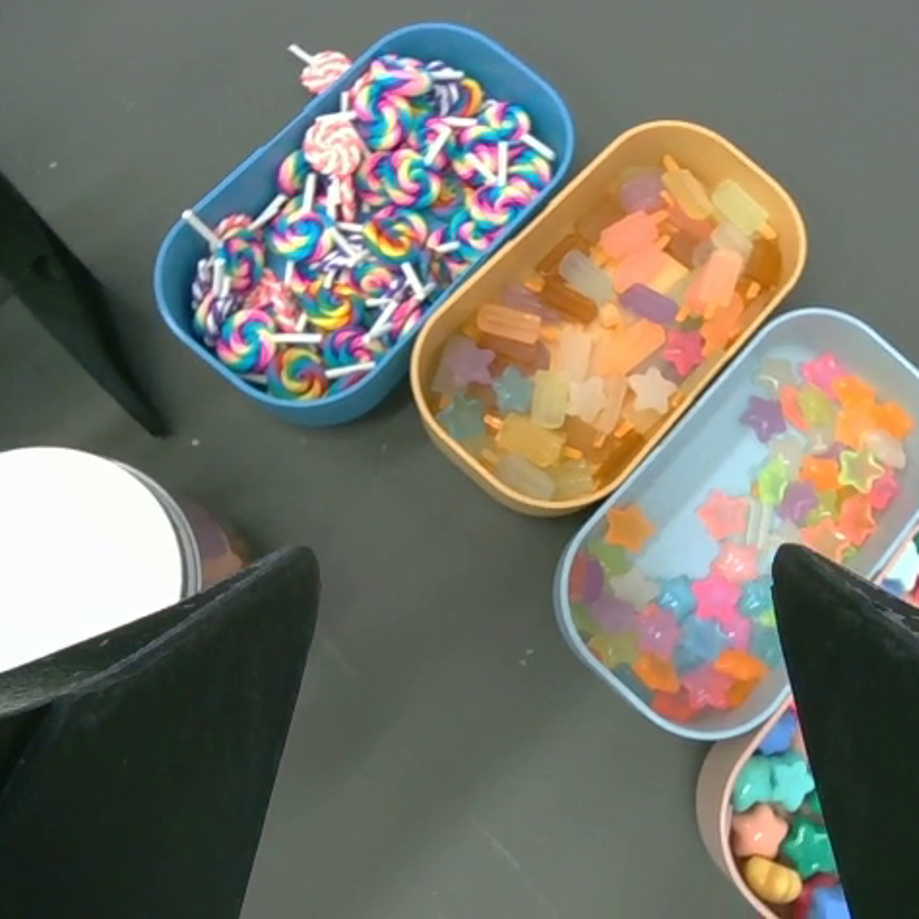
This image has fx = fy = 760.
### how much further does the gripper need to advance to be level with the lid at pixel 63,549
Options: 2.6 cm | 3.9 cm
3.9 cm

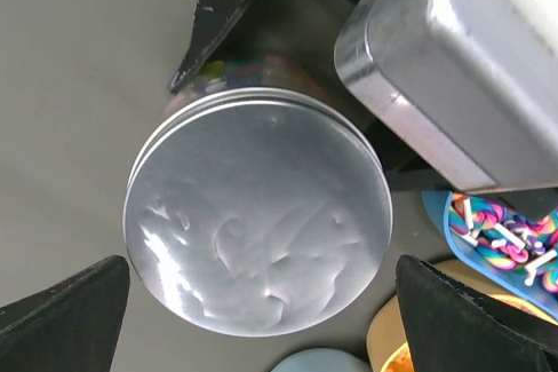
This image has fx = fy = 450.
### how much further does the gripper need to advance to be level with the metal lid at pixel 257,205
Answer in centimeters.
0.9 cm.

